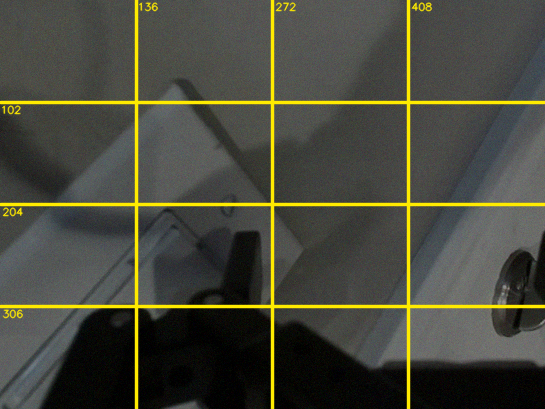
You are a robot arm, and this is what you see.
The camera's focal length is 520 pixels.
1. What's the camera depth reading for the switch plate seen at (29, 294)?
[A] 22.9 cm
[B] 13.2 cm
B
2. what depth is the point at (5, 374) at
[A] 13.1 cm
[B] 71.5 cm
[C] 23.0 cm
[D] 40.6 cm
A
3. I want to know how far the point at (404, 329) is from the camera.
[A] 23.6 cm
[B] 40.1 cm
A
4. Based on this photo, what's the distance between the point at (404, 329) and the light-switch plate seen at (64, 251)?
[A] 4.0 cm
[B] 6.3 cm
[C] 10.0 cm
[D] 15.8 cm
D
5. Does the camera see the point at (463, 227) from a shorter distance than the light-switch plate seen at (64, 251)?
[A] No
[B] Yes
A
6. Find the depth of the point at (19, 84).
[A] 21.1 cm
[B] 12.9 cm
B
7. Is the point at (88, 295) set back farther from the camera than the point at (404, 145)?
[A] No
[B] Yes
A
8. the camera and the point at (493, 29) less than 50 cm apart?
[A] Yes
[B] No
A
